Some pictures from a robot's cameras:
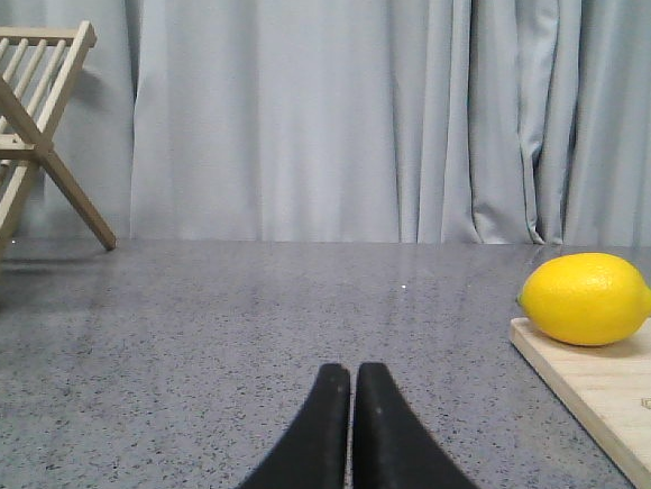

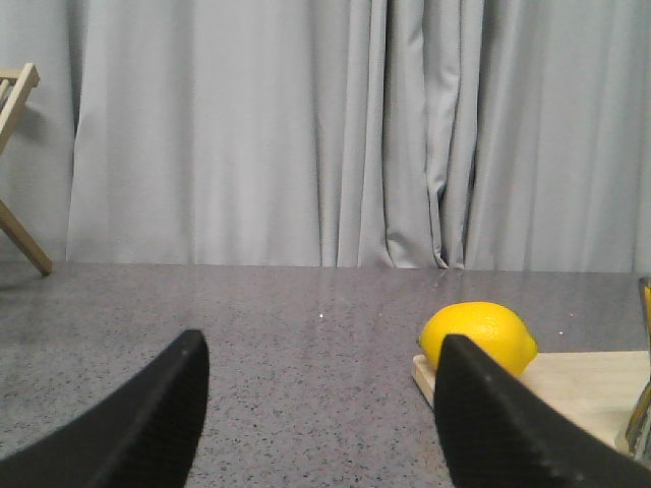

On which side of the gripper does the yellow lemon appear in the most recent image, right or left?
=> right
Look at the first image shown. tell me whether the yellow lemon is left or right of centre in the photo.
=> right
